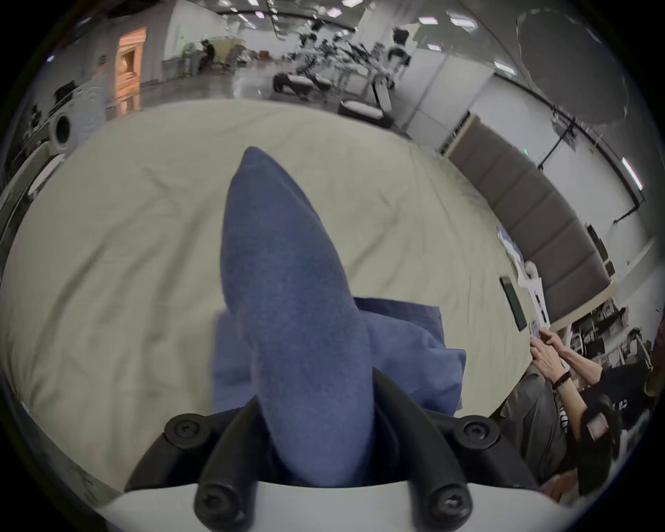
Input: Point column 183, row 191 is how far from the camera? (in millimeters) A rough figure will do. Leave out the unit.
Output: 243
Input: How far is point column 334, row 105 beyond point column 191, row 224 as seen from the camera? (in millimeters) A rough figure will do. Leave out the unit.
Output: 2442
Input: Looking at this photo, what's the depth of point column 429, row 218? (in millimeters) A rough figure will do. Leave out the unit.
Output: 424
